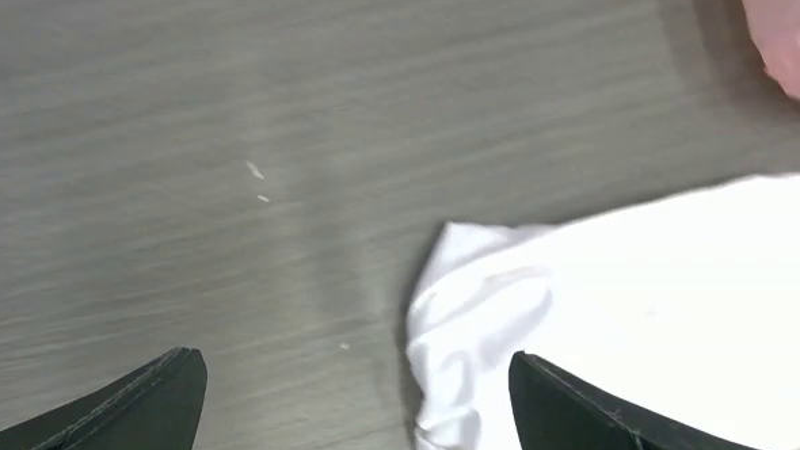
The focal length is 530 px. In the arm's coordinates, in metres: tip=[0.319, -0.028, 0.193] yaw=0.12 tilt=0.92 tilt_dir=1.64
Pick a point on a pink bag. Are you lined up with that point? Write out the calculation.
Pink bag: pixel (774, 33)
Going straight down, the gripper lands at: (339, 334)
Offset right in the image: about 0.246 m
Offset up in the image: about 0.173 m
Image right, in the arm's axes = (cos(yaw), sin(yaw)) = (cos(0.12), sin(0.12)) = (0.993, 0.120)
Image up, in the arm's axes = (-sin(yaw), cos(yaw)) = (-0.120, 0.993)
Move = offset right * image right + offset up * image up = 0.246 * (0.993, 0.120) + 0.173 * (-0.120, 0.993) = (0.224, 0.201) m
Goal = tip + move = (0.319, -0.028) + (0.224, 0.201) = (0.543, 0.173) m
Distance to move = sqrt(0.224^2 + 0.201^2) = 0.301 m
Lined up (within 0.02 m)? 0.301 >= 0.02, so no
